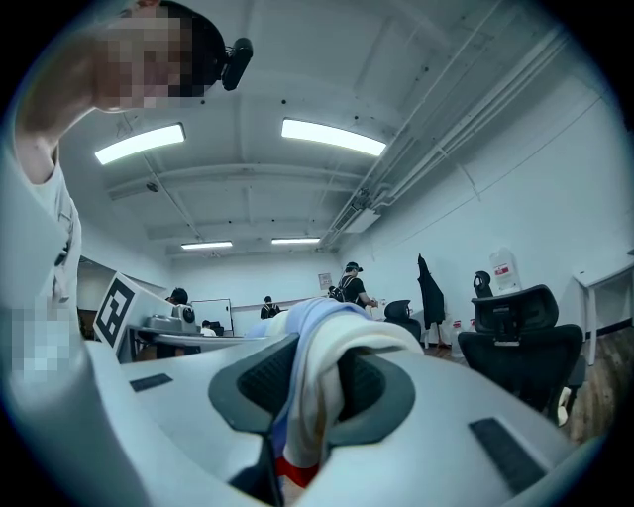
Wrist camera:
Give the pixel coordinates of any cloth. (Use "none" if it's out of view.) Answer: 322,367
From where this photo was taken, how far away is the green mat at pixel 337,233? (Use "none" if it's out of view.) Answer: none
